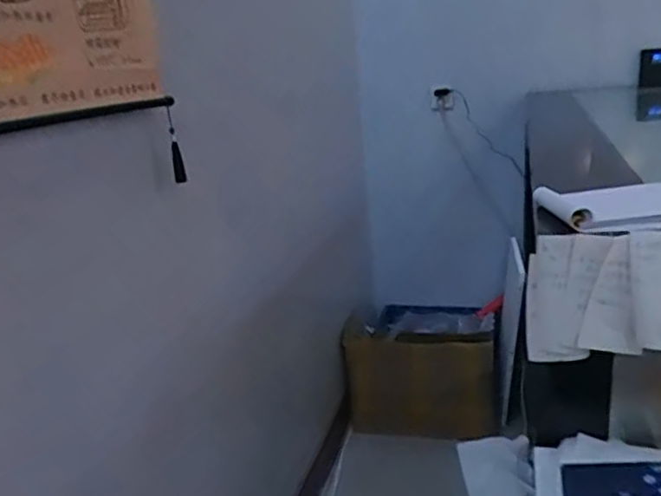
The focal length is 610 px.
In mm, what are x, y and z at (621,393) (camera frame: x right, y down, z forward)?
(421, 210, 875)

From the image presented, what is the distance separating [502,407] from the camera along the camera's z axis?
7.160 feet

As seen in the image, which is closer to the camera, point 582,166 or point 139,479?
point 139,479

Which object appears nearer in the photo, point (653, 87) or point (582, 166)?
point (653, 87)

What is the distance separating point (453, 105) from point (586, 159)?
1.932 feet

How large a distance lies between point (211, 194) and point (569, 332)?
79.6cm

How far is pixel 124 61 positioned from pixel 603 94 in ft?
5.97

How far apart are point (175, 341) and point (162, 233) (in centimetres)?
25.4

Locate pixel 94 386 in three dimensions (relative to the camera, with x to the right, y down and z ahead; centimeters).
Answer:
(-38.4, 22.5, 101.3)

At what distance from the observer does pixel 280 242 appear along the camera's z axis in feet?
5.22

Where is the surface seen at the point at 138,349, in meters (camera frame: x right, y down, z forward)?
(-0.358, 0.188, 1.156)

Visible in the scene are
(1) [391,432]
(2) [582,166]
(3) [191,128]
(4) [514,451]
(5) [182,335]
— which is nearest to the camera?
(4) [514,451]

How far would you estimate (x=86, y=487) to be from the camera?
102.2 centimetres

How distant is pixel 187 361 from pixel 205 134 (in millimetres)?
497

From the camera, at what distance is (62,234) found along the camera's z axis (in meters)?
0.93

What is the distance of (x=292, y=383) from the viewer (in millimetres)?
1740

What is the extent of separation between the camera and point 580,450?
0.74 meters

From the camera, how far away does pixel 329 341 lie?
6.184 ft

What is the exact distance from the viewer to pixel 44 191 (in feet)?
2.73

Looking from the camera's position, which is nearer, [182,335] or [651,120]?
[182,335]

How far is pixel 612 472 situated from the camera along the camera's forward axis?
0.67m

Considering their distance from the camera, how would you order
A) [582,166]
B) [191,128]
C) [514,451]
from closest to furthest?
[514,451], [191,128], [582,166]

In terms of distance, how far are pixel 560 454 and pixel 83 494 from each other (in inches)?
29.58
